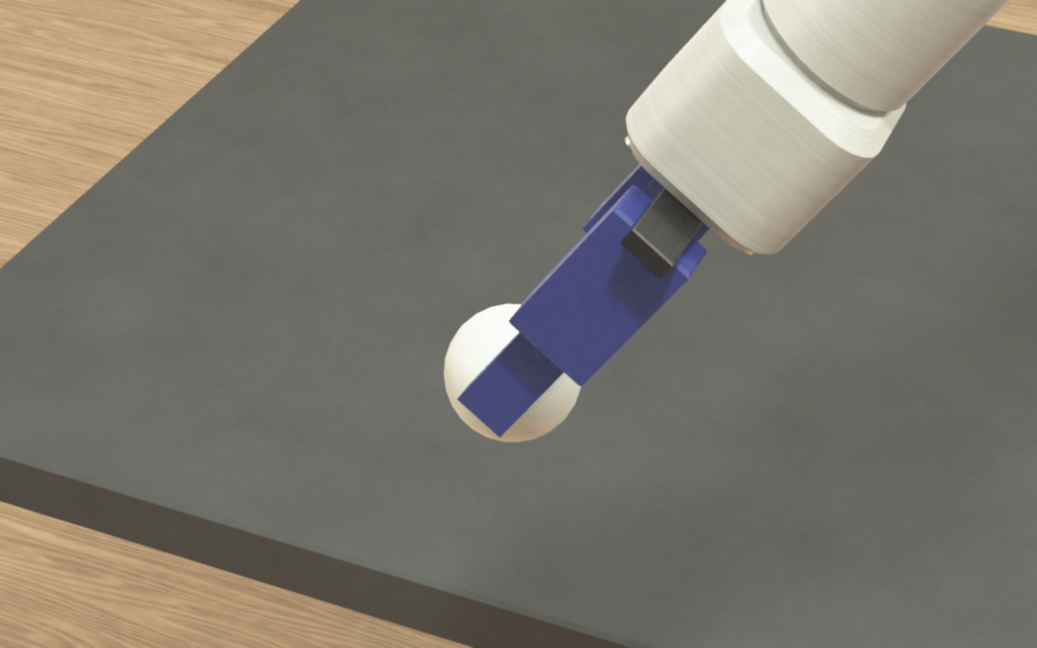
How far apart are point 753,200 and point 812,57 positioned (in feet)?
0.13

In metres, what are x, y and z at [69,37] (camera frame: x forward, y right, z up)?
(2.788, -0.495, 0.316)

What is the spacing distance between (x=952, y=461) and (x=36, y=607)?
112.3cm

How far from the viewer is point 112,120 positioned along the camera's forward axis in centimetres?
264.0

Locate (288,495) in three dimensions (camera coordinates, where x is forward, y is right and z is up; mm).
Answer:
(1055, -96, -72)

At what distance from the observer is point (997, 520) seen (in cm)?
103.4

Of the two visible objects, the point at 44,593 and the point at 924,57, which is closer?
the point at 924,57

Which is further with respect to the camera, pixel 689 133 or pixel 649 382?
pixel 649 382

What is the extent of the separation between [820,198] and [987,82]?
0.71 m

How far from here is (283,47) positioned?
4.487 ft

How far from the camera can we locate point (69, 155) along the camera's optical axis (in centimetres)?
258.5

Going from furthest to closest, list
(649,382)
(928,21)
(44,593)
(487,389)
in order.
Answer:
1. (44,593)
2. (649,382)
3. (487,389)
4. (928,21)

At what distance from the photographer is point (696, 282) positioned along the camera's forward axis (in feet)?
3.87

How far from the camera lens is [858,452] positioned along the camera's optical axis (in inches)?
42.21

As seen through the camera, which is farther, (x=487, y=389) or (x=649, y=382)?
(x=649, y=382)

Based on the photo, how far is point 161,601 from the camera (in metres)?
2.02

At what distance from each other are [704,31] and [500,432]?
13.2cm

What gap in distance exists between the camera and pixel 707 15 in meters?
1.39

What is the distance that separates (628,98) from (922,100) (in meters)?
0.15

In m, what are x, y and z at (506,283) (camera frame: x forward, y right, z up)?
(1.180, -0.005, 0.019)

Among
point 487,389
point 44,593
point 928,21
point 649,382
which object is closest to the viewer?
point 928,21

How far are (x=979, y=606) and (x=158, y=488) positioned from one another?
1.120 ft

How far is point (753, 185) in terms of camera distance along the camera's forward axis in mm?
644
